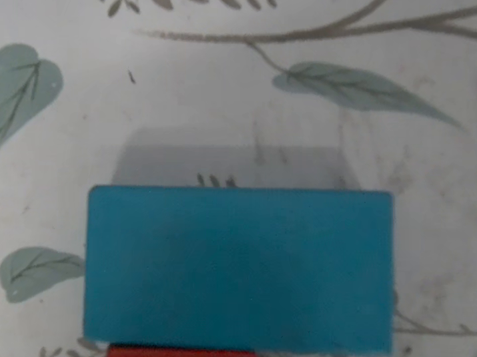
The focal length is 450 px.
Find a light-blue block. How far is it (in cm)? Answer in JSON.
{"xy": [235, 269], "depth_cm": 8.2}
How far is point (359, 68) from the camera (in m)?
0.102
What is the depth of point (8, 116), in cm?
10.8
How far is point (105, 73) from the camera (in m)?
0.107
